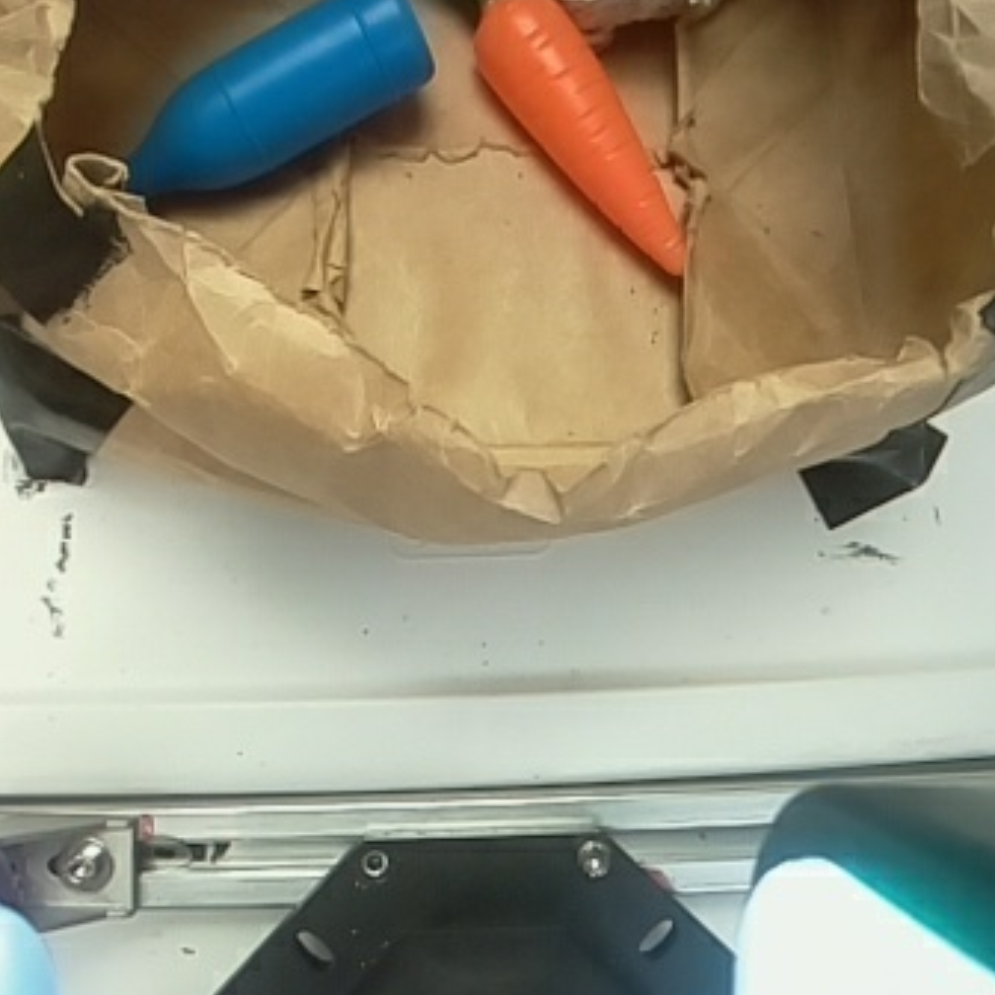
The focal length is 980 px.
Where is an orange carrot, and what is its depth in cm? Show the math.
Position in the image: (537, 63)
Opposite edges: (520, 122), (598, 63)
Span in pixels = sqrt((598 - 520)**2 + (122 - 63)**2) = 98 px
Physical span ~ 2.7 cm
Distance from the camera = focal length * physical span / span in pixels = 980 * 2.7 / 98 = 27.0 cm
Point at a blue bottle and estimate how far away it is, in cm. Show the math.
Position in the image: (347, 60)
Opposite edges: (132, 175), (415, 20)
Span in pixels = sqrt((415 - 132)**2 + (175 - 20)**2) = 323 px
Physical span ~ 9.1 cm
Distance from the camera = focal length * physical span / span in pixels = 980 * 9.1 / 323 = 27.6 cm
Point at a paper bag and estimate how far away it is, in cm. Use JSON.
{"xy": [848, 182], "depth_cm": 28.8}
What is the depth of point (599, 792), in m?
0.28
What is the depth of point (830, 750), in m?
0.28
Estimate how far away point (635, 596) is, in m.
0.29
